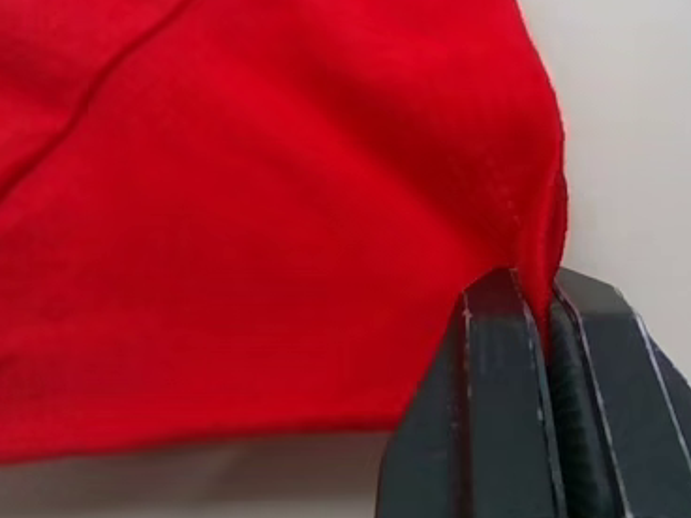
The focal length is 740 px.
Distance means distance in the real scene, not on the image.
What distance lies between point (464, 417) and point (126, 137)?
10.7 centimetres

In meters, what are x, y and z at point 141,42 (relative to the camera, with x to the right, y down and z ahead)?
(-0.044, -0.047, 0.166)

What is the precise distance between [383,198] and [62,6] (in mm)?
97

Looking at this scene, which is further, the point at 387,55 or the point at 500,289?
the point at 387,55

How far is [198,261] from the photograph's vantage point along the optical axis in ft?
0.422

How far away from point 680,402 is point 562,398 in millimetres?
11

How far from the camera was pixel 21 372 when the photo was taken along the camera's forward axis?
12.2 centimetres

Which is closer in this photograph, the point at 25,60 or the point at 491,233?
the point at 491,233

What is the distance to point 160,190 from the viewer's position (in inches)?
5.49

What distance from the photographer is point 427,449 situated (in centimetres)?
6.4

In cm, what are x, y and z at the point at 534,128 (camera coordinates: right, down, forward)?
(2.9, -2.0, 11.0)

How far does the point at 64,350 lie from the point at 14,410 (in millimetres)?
11

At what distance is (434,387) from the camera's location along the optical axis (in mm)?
69

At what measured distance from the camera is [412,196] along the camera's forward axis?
0.395 ft

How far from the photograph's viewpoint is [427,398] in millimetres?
69

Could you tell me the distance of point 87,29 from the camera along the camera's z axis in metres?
0.168

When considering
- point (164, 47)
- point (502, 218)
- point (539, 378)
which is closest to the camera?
point (539, 378)

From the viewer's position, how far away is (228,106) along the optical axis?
0.146 meters

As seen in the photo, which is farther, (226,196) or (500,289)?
(226,196)

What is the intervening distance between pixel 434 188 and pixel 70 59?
91 millimetres

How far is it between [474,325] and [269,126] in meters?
0.078

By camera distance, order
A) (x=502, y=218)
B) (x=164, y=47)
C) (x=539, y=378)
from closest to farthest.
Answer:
(x=539, y=378) < (x=502, y=218) < (x=164, y=47)

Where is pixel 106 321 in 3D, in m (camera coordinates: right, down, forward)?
(-0.038, 0.010, 0.126)
